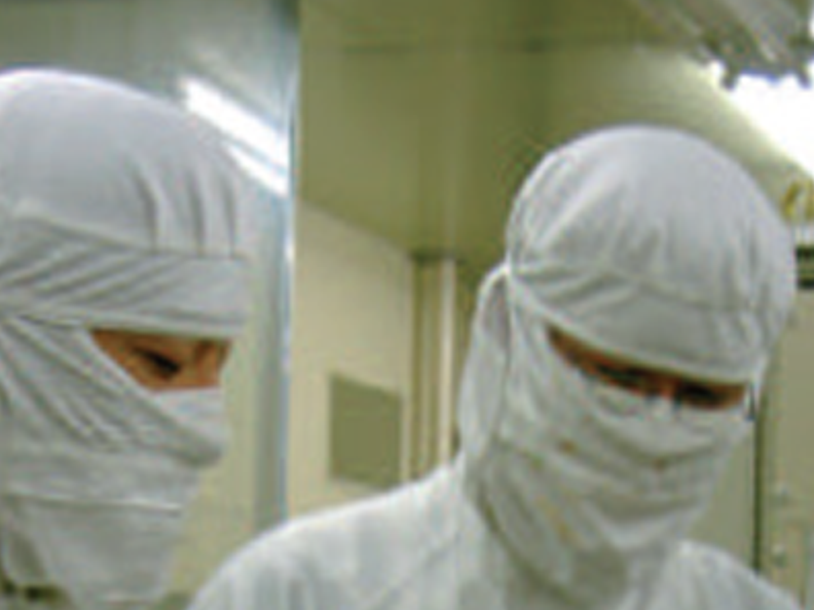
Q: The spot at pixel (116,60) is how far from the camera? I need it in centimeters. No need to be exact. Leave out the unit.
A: 332
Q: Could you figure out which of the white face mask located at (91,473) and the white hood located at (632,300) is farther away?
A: white hood
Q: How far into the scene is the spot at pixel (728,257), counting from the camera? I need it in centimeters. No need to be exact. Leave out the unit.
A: 239
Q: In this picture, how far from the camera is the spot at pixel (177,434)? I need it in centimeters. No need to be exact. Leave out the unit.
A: 203
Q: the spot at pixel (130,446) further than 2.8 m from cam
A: no
